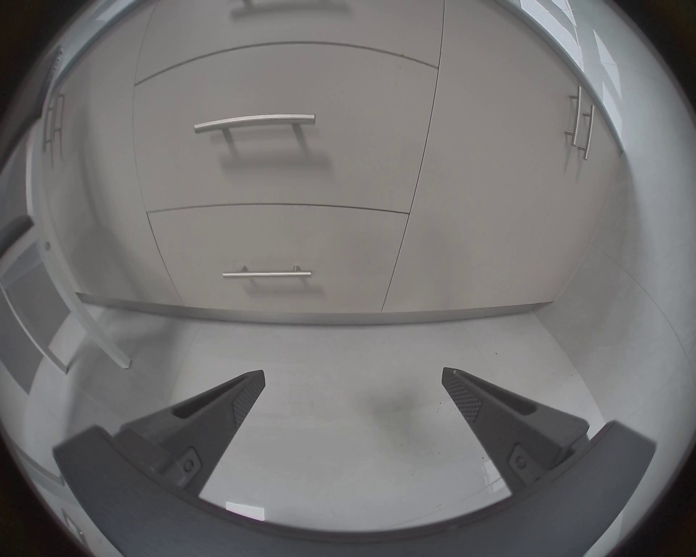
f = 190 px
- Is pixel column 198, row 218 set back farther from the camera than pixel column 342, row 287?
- No.
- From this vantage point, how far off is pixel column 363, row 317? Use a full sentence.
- The photo places pixel column 363, row 317 at a depth of 49.9 centimeters.
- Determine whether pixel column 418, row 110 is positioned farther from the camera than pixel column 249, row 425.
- No.
